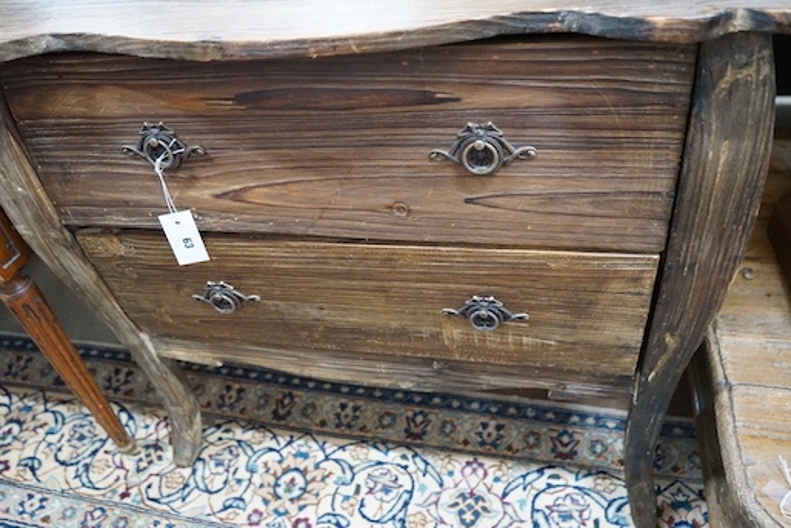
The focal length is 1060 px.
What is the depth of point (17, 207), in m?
1.35
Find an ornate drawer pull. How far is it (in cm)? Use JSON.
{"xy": [483, 150], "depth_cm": 115.9}
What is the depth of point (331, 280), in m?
1.35
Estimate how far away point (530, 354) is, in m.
1.39
